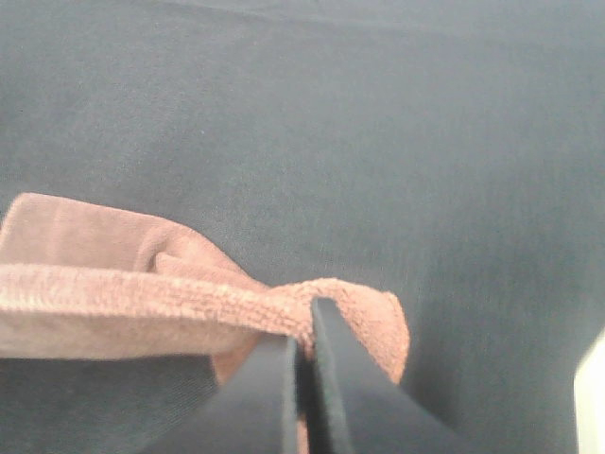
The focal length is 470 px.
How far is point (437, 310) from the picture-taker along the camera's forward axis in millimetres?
257

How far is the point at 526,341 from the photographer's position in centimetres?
24.7

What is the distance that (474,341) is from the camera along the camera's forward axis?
248 mm

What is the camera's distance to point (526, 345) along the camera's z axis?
0.246m

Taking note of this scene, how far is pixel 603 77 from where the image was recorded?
1.154 feet
